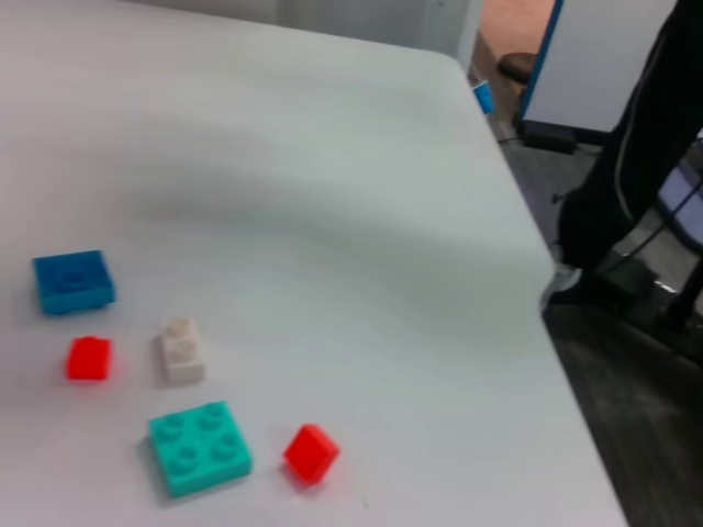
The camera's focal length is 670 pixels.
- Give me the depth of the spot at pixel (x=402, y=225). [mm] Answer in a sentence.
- The distance from the camera to the spot at pixel (x=402, y=225) is 422 mm.
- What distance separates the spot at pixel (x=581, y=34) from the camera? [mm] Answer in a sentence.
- The depth of the spot at pixel (x=581, y=34) is 2200 mm.
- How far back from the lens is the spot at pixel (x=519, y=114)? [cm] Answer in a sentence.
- In this image, the depth of the spot at pixel (x=519, y=114) is roughly 242.4 cm.
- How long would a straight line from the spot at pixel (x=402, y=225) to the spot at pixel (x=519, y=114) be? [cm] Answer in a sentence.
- A straight line from the spot at pixel (x=402, y=225) to the spot at pixel (x=519, y=114) would be 215.2 cm long.
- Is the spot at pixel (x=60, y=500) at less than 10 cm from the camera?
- No
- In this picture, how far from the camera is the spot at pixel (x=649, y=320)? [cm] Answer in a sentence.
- From the viewpoint of this photo, the spot at pixel (x=649, y=320) is 138.5 cm away.
